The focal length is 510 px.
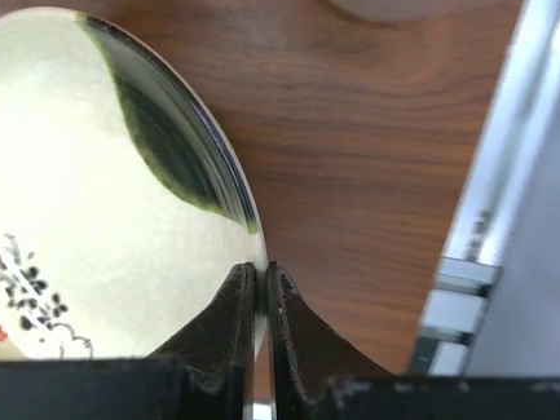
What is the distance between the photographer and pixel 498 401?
33 millimetres

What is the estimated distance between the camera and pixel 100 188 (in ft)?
0.623

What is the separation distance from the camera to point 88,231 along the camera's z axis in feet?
0.646

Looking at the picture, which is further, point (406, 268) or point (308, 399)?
point (406, 268)

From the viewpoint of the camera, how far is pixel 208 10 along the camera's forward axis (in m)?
0.207

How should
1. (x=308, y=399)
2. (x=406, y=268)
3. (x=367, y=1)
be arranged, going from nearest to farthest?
1. (x=308, y=399)
2. (x=367, y=1)
3. (x=406, y=268)

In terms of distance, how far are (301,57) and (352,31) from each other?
0.93 inches

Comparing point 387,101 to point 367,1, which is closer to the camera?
point 367,1

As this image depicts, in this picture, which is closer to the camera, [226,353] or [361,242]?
[226,353]

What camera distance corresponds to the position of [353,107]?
0.223m

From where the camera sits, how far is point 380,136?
0.227 meters

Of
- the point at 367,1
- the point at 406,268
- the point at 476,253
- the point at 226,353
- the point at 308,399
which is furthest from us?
the point at 476,253

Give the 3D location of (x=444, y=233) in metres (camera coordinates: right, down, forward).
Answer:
(0.078, 0.011, 0.243)

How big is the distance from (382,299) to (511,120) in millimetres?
107

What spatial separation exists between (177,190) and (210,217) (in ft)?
0.054

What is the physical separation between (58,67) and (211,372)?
0.455ft

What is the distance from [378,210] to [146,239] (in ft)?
0.349

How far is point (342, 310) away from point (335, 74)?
0.368 ft

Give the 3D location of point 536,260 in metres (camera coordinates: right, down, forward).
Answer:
(0.133, 0.026, 0.266)

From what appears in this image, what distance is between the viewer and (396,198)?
0.236 meters

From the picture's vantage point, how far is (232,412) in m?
0.054

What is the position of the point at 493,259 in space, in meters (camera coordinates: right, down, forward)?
(0.112, 0.026, 0.268)

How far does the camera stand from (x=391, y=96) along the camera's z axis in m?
0.223
